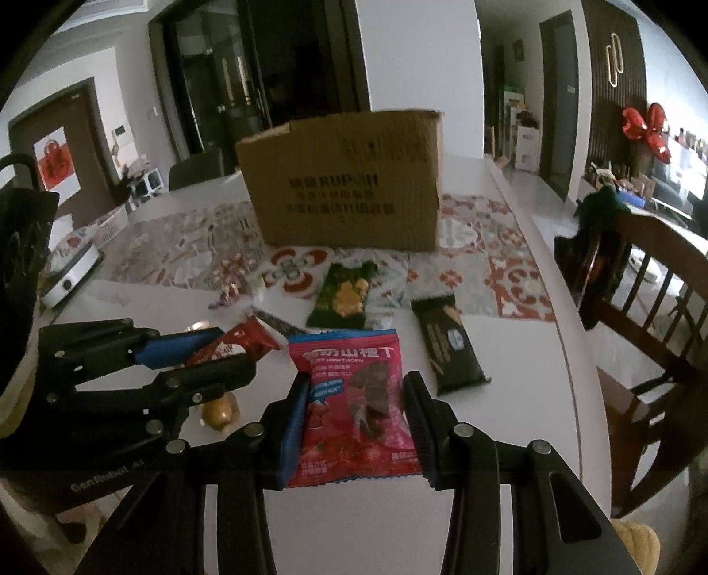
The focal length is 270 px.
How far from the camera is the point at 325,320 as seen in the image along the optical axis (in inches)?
9.45

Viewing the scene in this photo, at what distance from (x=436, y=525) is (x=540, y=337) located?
0.567 feet

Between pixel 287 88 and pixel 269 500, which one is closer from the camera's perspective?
pixel 269 500

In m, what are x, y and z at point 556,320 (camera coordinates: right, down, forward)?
(0.186, 0.015, 0.208)

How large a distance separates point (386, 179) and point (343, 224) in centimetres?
7.7

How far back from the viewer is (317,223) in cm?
31.4

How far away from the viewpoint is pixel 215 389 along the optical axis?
0.11 m

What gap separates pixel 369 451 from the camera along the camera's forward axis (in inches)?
3.42

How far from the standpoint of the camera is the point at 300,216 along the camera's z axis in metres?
0.31

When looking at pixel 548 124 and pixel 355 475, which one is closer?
pixel 355 475

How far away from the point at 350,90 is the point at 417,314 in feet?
5.14

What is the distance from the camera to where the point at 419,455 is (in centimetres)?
7.9

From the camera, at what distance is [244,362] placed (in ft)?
0.42

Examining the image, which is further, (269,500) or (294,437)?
(269,500)

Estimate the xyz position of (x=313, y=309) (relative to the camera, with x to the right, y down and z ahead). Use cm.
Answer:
(-4.1, 0.4, 25.0)

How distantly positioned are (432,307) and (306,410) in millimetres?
159

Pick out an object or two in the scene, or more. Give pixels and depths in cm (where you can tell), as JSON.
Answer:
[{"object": "black bar", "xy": [447, 345], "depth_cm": 19.9}, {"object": "wooden chair", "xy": [642, 310]}, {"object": "white table", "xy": [522, 354], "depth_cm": 19.2}, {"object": "larger pink hawthorn snack bag", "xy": [354, 398], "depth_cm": 10.3}, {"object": "open cardboard box", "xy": [350, 186], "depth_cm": 26.7}, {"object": "green packet", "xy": [343, 297], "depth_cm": 25.0}]

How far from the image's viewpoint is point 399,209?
0.27 m
